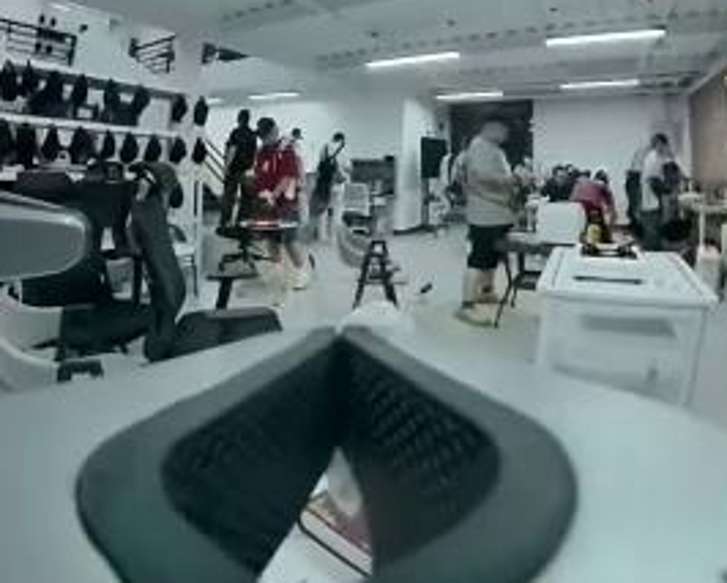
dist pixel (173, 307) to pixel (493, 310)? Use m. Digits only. 2.58
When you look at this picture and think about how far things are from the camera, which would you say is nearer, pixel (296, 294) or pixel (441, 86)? pixel (296, 294)
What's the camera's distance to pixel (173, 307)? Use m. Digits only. 1.54
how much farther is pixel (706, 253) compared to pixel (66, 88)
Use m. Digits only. 0.83
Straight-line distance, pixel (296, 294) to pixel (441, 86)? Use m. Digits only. 3.01
